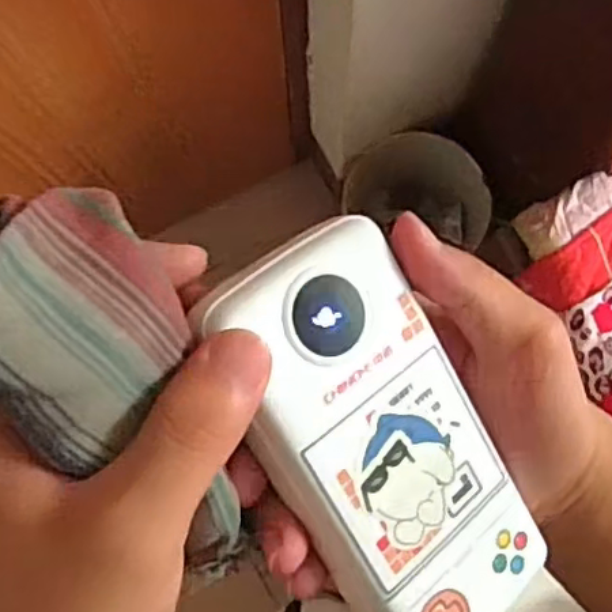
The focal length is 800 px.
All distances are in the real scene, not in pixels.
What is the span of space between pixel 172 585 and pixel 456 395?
0.102 m

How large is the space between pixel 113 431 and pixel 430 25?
2.599ft

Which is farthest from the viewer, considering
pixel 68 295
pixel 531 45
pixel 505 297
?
pixel 531 45

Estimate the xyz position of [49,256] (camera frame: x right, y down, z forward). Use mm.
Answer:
(-57, -11, 190)

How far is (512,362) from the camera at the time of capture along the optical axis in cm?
24.9

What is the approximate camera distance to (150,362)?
0.208m

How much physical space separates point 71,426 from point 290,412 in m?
0.058

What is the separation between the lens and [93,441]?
0.204 meters

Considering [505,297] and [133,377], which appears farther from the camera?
[505,297]

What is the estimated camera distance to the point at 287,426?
0.225 metres

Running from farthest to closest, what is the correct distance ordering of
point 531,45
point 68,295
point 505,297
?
point 531,45 > point 505,297 > point 68,295

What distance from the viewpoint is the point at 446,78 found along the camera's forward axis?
103.2 cm

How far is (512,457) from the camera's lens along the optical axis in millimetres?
263

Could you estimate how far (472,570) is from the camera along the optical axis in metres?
0.251

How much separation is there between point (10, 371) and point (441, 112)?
1.005 m

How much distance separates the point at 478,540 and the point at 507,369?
0.057 m

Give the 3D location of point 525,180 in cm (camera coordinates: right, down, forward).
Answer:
(32.1, -18.3, 112.7)

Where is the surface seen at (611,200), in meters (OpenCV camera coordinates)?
(0.348, -0.120, 0.872)

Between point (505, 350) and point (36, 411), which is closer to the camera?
point (36, 411)

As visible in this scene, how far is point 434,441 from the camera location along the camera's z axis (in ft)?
0.807

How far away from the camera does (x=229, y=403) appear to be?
21.0cm

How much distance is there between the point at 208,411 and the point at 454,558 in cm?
9.7
